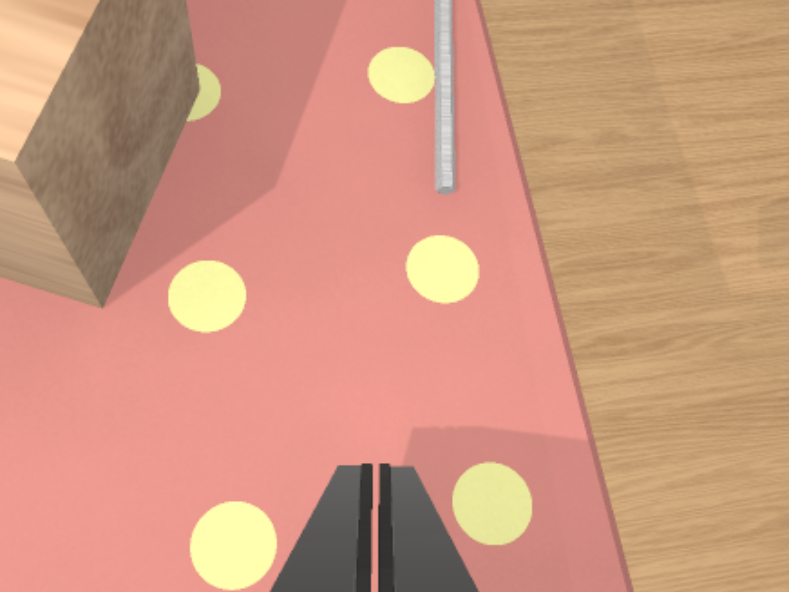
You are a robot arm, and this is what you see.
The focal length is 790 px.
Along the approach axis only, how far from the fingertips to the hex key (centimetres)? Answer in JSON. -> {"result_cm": 7.1}
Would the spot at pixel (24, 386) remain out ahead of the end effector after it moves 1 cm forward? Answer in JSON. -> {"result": true}
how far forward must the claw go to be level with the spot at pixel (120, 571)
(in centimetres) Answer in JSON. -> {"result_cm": 0.5}
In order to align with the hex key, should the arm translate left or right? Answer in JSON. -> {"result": "right"}
